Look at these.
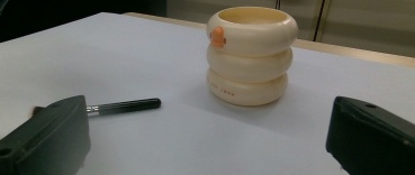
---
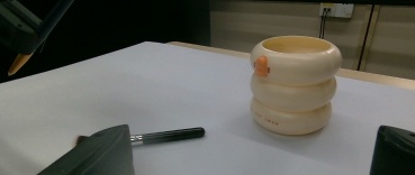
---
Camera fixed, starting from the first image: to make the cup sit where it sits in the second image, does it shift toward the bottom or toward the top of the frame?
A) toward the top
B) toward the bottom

B

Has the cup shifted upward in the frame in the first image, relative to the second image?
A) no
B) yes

B

